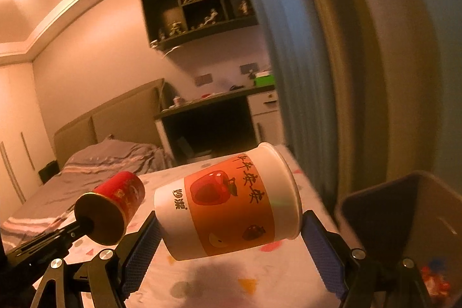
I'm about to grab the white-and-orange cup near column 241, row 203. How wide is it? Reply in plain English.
Probably around 5.0 centimeters.

